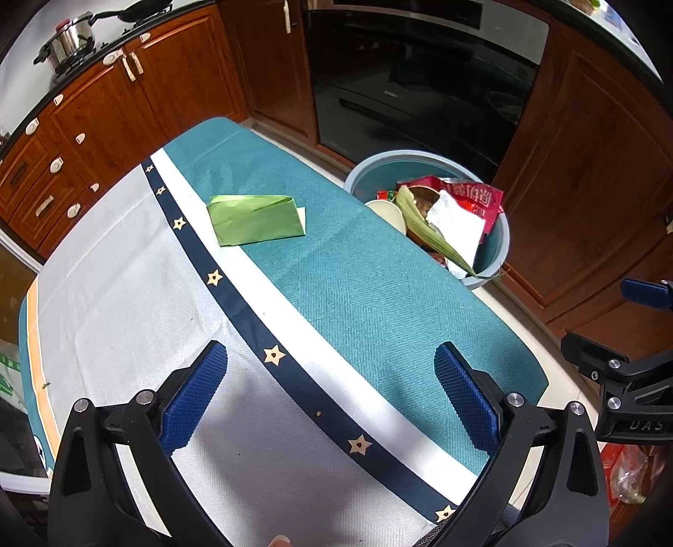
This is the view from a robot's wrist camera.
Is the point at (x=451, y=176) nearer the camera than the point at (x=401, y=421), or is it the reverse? the point at (x=401, y=421)
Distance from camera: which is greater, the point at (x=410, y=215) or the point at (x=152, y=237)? the point at (x=410, y=215)
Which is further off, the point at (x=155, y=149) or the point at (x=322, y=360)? the point at (x=155, y=149)
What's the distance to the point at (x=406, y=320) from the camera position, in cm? 18.9cm
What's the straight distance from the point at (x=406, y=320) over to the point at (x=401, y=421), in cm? 7.6cm
